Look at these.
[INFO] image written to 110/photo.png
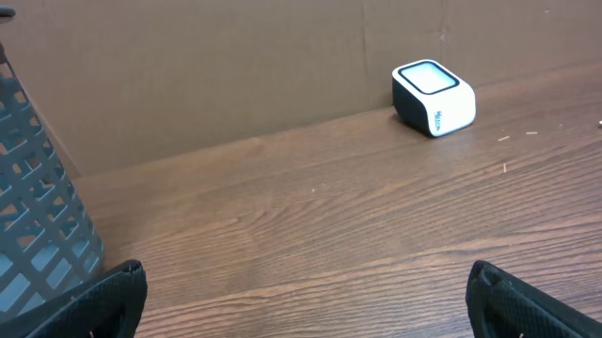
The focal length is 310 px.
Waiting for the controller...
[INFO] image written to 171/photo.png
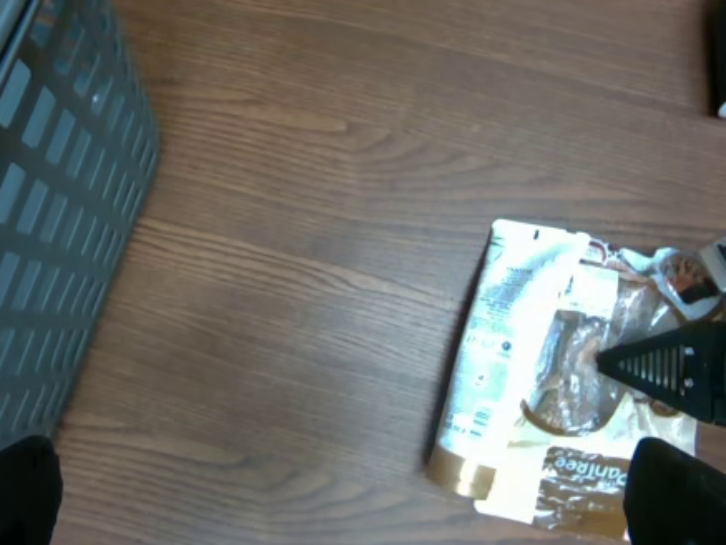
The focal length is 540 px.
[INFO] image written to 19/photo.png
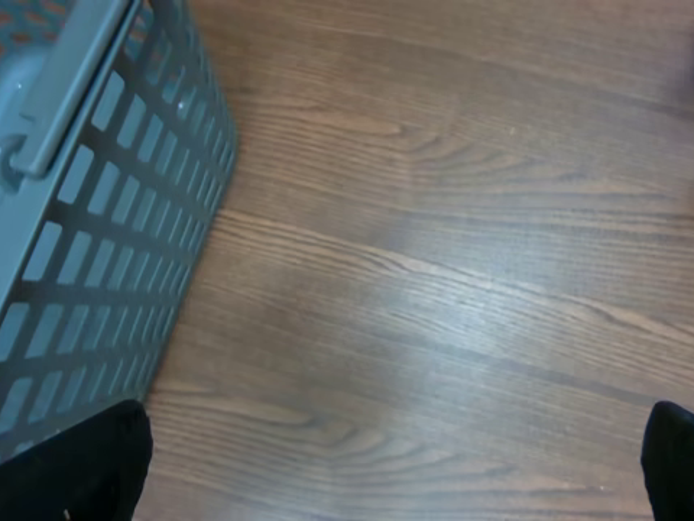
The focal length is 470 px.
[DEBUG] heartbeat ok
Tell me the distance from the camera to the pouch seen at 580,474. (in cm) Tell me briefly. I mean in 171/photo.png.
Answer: 41.1 centimeters.
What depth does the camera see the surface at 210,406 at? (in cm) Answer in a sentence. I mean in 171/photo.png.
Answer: Its depth is about 42.1 centimeters.
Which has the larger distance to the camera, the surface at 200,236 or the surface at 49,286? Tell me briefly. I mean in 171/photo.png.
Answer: Farther: the surface at 200,236
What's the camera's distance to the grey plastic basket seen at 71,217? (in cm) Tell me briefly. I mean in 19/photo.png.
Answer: Roughly 23.1 centimeters.
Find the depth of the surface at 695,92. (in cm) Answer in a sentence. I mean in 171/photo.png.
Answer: The camera is 49.0 centimeters from the surface at 695,92.
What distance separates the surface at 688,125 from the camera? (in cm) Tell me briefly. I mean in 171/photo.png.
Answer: Roughly 48.5 centimeters.
